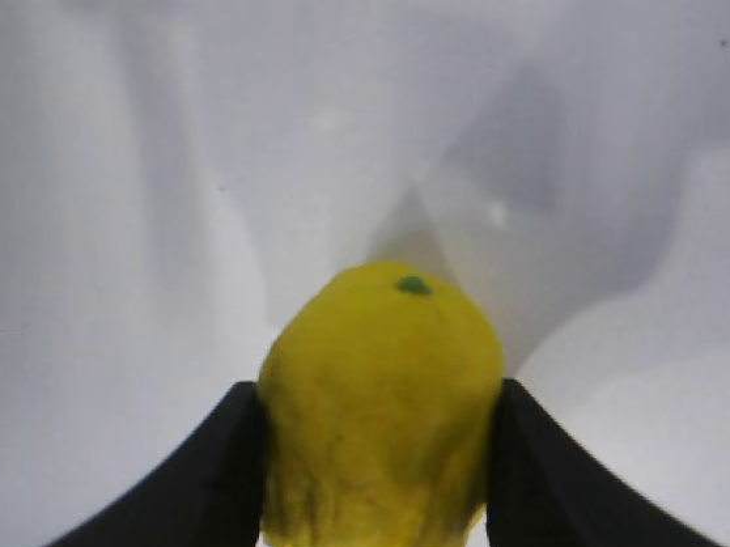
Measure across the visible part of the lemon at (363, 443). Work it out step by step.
True size ~ 3.6 cm
Opposite edges: (272, 431), (485, 461)
Size in the image = sqrt((485 - 272)**2 + (461 - 431)**2) = 215 px
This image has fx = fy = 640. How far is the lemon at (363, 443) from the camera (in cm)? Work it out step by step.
Distance from the camera = focal length * true size / size in the image = 640 * 3.6 / 215 = 10.7 cm
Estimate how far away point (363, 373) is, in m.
0.10
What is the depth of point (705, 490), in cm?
13.5
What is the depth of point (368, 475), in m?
0.10
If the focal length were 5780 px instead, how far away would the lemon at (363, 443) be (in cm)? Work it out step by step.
Distance from the camera = focal length * true size / size in the image = 5780 * 3.6 / 215 = 96.8 cm
